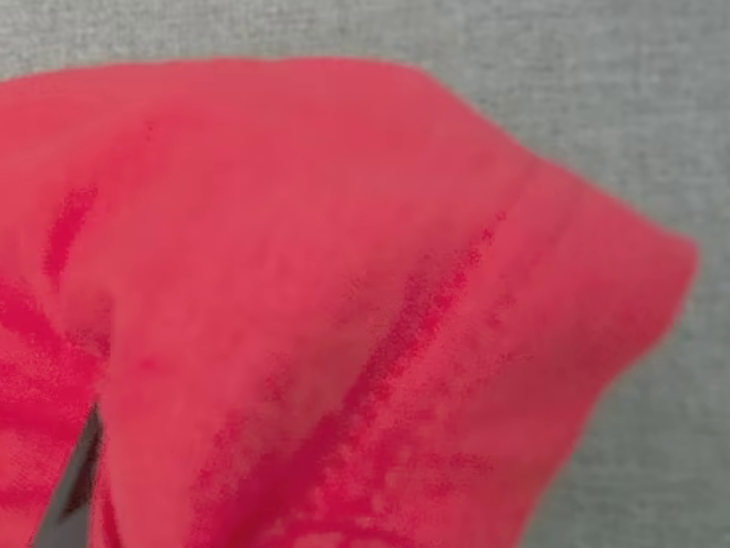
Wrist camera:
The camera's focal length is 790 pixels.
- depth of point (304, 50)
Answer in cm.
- Roughly 16 cm from the viewpoint.
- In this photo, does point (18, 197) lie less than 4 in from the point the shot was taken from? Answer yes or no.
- No.
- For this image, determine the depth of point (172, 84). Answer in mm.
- Maybe 149 mm.
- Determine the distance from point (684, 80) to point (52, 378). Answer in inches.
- Straight line: 5 in.
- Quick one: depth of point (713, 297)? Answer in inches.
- The depth is 6 in.
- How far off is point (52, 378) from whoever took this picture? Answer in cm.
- Close to 14 cm.
